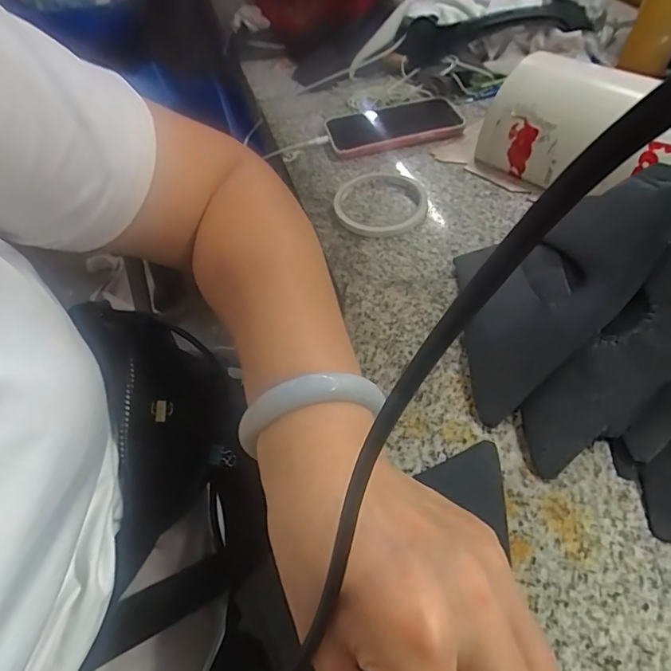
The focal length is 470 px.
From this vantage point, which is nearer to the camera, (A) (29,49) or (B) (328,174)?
(A) (29,49)

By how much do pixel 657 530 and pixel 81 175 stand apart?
32.2 cm

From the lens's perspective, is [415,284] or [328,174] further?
[328,174]

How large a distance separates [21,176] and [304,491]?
0.189 metres

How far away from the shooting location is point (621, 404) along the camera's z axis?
22.9cm

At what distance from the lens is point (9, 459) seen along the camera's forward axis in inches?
7.80

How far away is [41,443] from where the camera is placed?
0.689 feet

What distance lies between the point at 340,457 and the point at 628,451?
0.156m

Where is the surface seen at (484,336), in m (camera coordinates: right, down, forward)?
(0.091, 0.001, 0.289)

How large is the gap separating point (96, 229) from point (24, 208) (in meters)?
0.033

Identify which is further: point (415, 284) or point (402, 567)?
point (415, 284)

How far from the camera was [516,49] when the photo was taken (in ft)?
2.048

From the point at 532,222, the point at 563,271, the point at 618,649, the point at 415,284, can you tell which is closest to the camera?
the point at 532,222

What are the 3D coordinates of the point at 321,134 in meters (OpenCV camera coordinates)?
(-0.016, -0.230, 0.542)

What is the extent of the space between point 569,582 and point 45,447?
24.2cm

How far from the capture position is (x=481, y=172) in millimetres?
482

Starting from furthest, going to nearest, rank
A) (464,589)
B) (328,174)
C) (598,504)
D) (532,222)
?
(328,174)
(598,504)
(464,589)
(532,222)

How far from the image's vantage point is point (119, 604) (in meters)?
0.269

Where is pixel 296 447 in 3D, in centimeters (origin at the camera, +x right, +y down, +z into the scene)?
(-1.6, 4.6, 19.3)

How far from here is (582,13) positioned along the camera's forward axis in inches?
22.87

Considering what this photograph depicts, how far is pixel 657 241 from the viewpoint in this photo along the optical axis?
0.241m

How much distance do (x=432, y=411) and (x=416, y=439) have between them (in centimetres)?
2.0

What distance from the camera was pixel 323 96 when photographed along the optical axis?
1.985 feet
